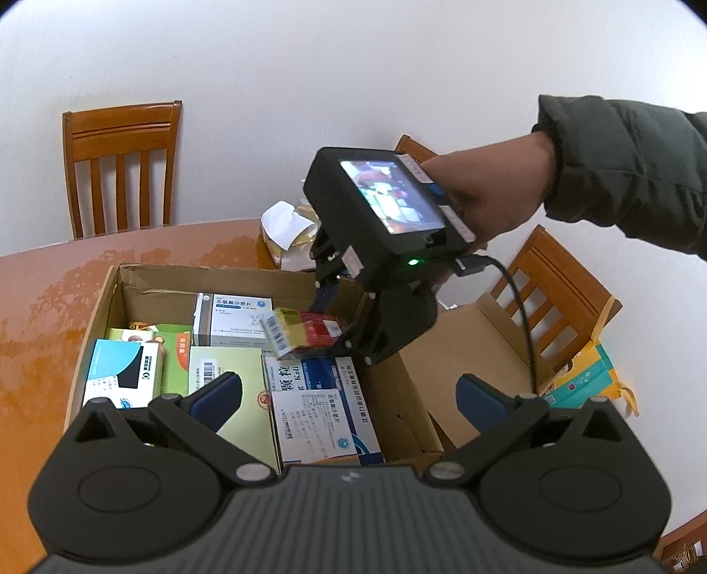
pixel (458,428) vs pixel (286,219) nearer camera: Pixel (458,428).
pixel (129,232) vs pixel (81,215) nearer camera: Pixel (129,232).
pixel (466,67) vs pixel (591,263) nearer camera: Pixel (591,263).
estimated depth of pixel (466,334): 0.514 m.
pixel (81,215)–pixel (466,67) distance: 1.395 m.
